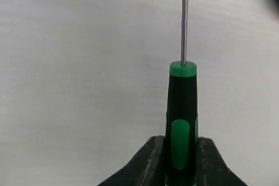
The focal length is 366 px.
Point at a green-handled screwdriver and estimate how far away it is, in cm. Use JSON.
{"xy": [182, 100], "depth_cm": 13.1}
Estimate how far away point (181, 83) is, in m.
0.13
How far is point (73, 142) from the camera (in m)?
0.18
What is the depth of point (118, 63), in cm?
17.8
